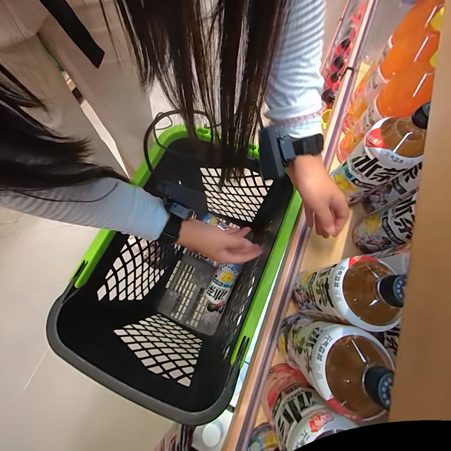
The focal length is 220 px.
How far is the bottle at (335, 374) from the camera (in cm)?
27.7
